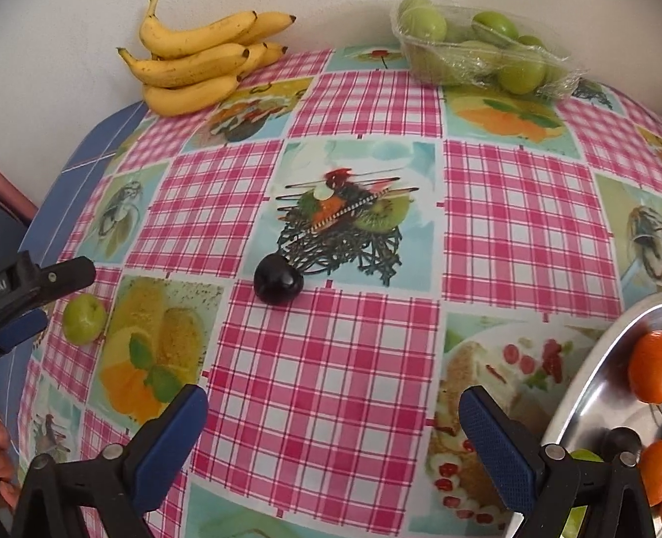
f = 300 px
Length of the straight line joining the dark cherry located at <278, 280> and the spot at <349, 199>? Measure in cm. Just the number. 7.3
What's the distance from my viewpoint to the spot at <457, 202>? Measure in cm. Just the number. 17.5
Pick the nearer of the spot at <584, 249> and the spot at <445, 455>. spot at <445, 455>
depth from camera for the dark cherry located at <278, 280>
Measure in cm. Just the number. 15.7
What's the distance to the spot at <579, 313> from the camera position? Measure in cm. Just the number. 12.8
I want to know how far the spot at <581, 313> is from the camera. Measure in cm. Just the number. 12.7
How far into the scene is the spot at <349, 199>, counting from the camera? Measure in cm. Just the number. 19.3
Depth estimate for the spot at <510, 106>, please. Measure in cm. Just the number. 20.7
